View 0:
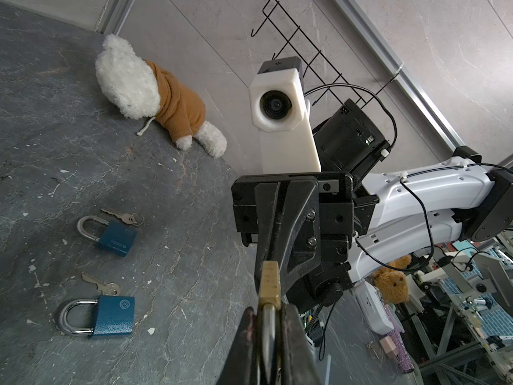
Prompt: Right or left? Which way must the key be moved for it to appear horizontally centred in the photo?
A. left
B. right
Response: B.

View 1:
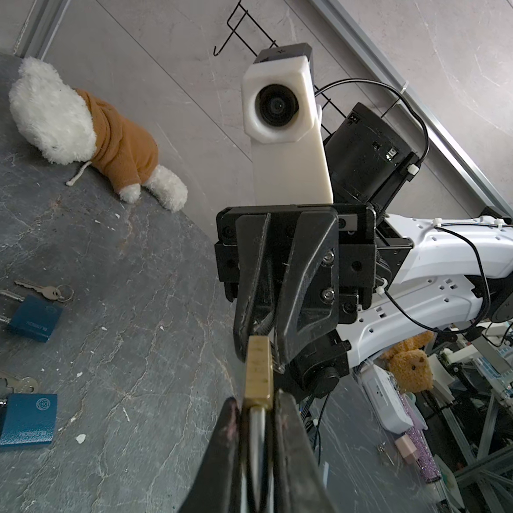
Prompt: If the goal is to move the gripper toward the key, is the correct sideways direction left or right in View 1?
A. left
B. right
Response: A.

